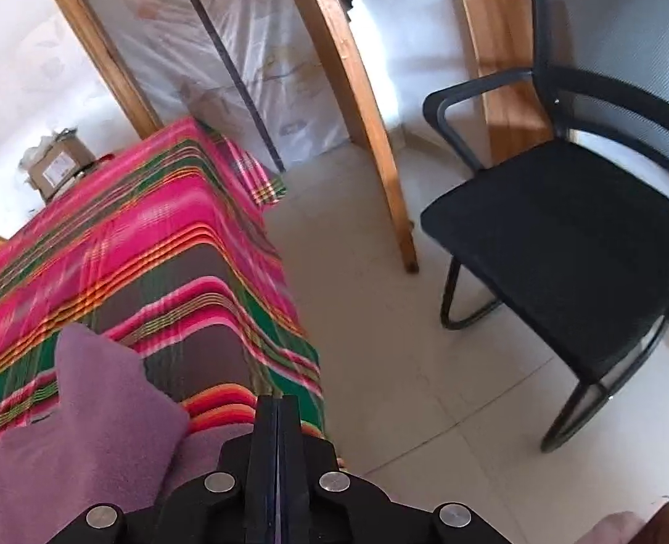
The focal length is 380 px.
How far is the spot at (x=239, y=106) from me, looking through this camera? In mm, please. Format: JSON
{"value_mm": 1607}

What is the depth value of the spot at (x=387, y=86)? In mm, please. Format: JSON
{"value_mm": 1496}

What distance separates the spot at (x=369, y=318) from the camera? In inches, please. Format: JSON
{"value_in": 42.0}

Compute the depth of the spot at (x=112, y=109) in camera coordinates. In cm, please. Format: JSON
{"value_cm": 114.8}

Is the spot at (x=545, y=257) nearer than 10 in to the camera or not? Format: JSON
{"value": false}

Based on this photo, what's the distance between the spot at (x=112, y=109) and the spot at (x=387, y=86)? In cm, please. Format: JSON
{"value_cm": 110.8}

